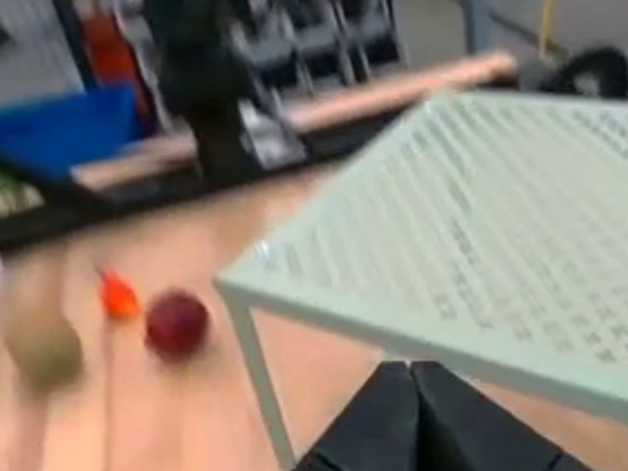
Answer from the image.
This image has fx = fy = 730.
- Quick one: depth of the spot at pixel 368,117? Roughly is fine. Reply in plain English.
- The distance between the lens and the spot at pixel 368,117 is 0.84 metres.
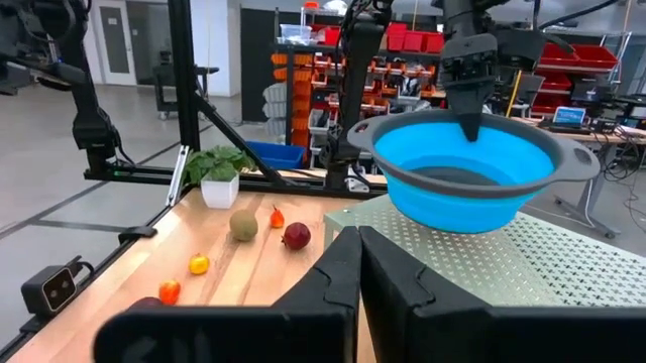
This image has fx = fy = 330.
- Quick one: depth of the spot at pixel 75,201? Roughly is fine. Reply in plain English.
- The distance between the lens and the spot at pixel 75,201 is 2.49 metres.
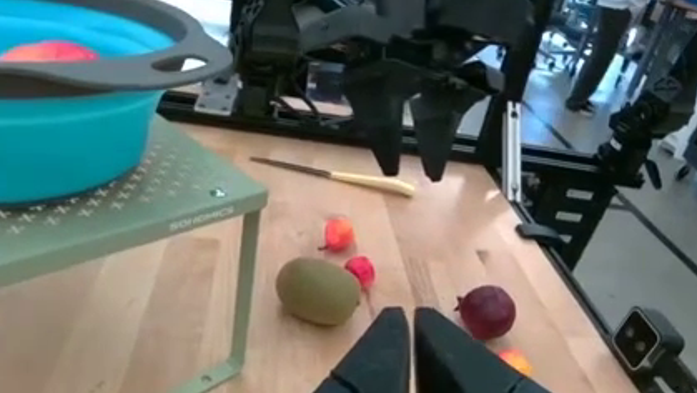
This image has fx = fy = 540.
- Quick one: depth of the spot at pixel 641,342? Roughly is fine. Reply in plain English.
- The distance between the lens and the spot at pixel 641,342 is 0.46 metres.
